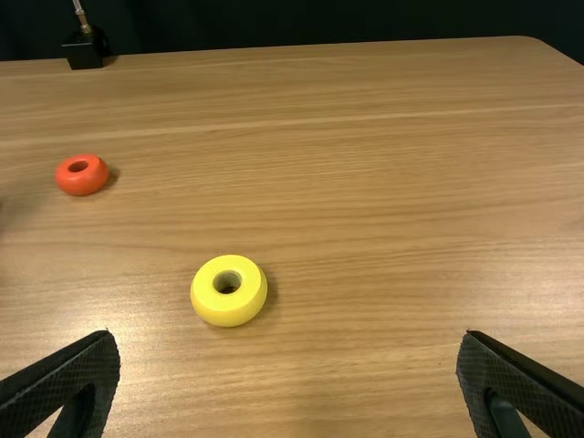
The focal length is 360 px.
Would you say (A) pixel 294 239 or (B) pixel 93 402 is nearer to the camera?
(B) pixel 93 402

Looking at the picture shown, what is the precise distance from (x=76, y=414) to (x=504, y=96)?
51.9cm

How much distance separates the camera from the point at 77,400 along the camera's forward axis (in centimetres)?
8.3

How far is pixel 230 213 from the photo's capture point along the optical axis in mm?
298

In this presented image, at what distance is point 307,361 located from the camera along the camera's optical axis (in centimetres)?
20.9

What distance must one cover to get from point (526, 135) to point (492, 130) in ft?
0.114

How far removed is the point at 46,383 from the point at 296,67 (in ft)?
1.651

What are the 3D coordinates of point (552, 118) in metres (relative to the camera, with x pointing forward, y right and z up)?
(0.398, 0.303, 0.117)

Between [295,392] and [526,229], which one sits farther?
[526,229]

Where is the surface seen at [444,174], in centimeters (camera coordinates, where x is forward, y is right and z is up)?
(32.9, 14.8, 4.3)

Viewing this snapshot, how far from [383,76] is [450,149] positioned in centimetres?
17.8

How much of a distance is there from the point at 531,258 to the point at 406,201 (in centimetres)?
10.1

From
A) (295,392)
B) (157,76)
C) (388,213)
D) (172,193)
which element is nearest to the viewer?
(295,392)

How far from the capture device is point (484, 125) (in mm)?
389

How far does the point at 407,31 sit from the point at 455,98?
0.260m

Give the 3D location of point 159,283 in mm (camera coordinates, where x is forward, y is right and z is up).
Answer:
(250, -90, -44)

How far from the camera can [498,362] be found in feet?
0.249

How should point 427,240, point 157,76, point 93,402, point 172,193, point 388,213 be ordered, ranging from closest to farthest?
point 93,402 → point 427,240 → point 388,213 → point 172,193 → point 157,76

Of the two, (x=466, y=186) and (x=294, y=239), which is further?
(x=466, y=186)

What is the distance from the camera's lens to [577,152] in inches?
13.80

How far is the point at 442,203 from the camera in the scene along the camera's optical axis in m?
0.303

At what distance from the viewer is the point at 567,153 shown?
351 mm

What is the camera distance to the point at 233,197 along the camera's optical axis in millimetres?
312
